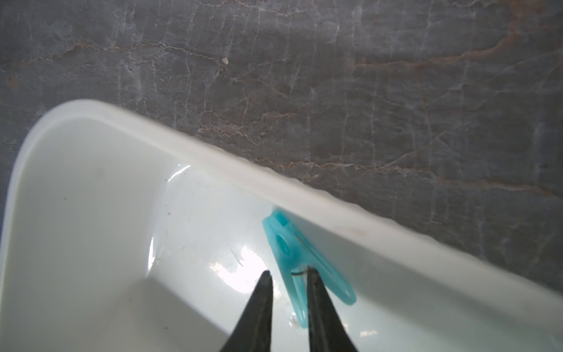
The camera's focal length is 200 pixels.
[request] Estimate the camera's range to the teal clothespin located at (283, 244).
[reply] 0.101 m
